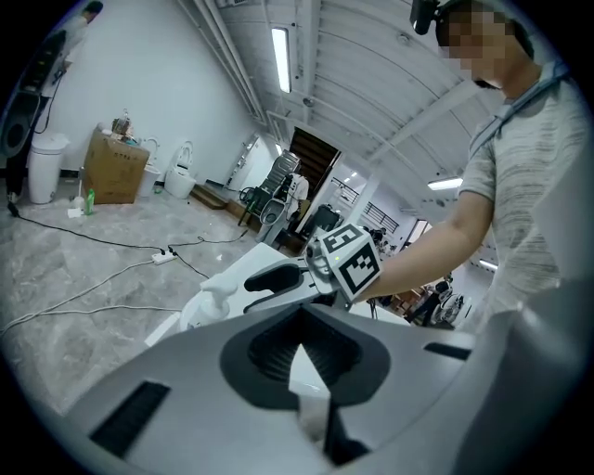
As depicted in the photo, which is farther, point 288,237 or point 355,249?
point 288,237

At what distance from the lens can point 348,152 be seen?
2913 millimetres

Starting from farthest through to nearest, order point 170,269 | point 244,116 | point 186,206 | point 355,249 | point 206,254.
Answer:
point 244,116
point 186,206
point 206,254
point 170,269
point 355,249

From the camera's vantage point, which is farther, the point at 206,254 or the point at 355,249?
the point at 206,254

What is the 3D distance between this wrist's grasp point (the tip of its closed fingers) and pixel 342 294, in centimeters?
7.1

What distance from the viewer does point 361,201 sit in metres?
3.016

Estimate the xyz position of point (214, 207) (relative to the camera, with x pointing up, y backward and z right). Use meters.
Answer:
(0.630, -2.660, -1.726)

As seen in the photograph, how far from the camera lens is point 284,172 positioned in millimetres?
3215

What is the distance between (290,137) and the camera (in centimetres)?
366.8

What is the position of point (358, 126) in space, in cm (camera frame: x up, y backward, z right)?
(216.6, -218.0, 120.2)

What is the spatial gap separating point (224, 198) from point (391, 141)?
367.8 cm

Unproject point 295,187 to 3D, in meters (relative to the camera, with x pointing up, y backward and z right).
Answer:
(0.835, -2.281, -0.026)

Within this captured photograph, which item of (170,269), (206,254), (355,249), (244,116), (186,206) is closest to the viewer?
(355,249)

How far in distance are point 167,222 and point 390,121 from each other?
355.8 cm

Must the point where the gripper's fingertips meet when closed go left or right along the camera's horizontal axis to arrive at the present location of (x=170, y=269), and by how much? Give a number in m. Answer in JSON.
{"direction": "left", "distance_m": 1.017}

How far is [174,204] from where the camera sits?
180.5cm

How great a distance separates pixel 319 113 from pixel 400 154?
1.867 metres

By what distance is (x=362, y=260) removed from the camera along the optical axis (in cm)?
16.2

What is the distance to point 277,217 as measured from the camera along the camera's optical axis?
232.4 cm

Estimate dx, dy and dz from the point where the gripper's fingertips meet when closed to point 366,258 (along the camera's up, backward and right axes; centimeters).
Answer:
(2.7, -5.4, 7.8)

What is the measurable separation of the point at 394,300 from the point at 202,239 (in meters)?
4.539

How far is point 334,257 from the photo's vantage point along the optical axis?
16.5 centimetres

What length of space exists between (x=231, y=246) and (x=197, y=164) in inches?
93.33

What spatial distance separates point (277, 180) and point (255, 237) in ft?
5.080

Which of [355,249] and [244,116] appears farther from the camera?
[244,116]

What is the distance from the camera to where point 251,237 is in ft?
8.170

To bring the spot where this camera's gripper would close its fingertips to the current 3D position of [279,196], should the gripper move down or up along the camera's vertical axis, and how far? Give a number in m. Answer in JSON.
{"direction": "up", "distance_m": 0.758}
